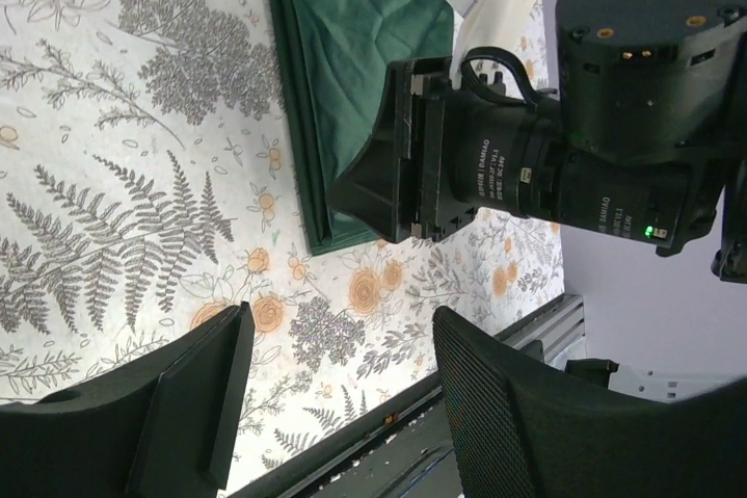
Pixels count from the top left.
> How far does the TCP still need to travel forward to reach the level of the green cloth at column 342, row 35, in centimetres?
approx. 30 cm
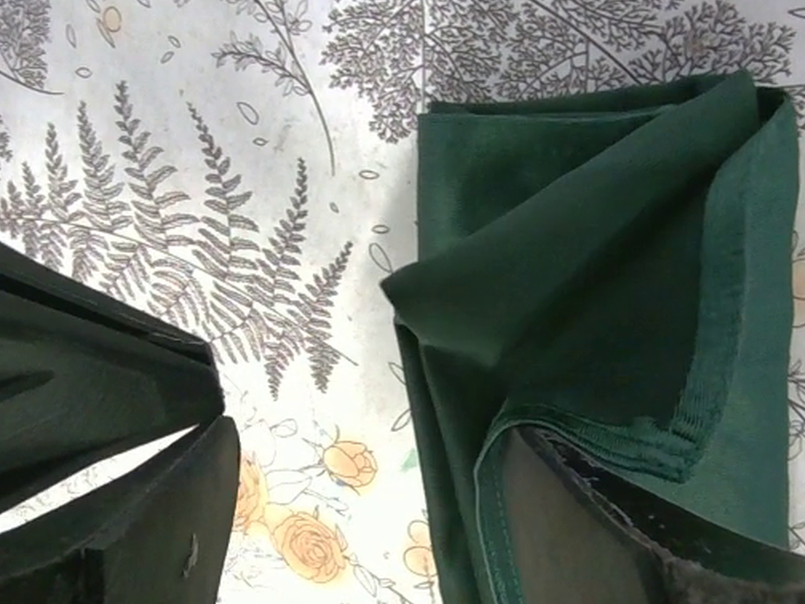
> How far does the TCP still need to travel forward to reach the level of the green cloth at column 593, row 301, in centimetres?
approx. 2 cm
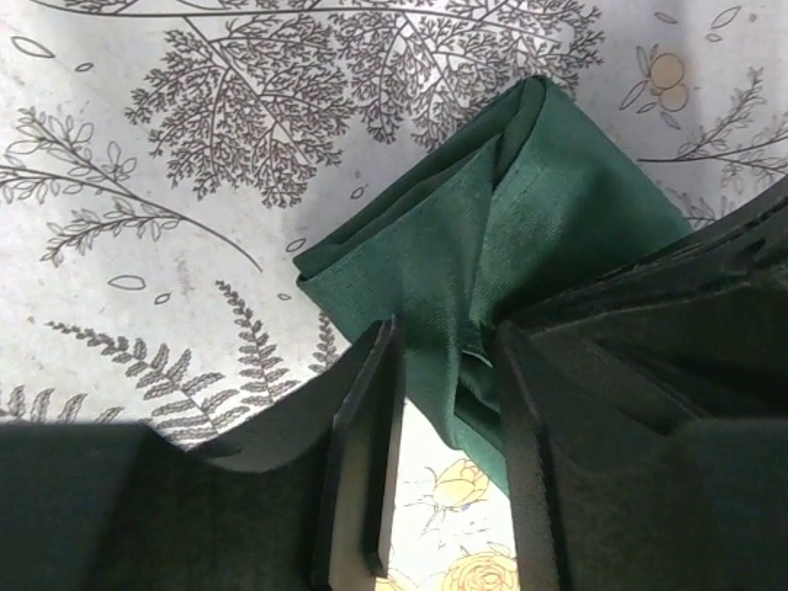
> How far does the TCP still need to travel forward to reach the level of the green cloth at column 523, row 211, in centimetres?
approx. 2 cm
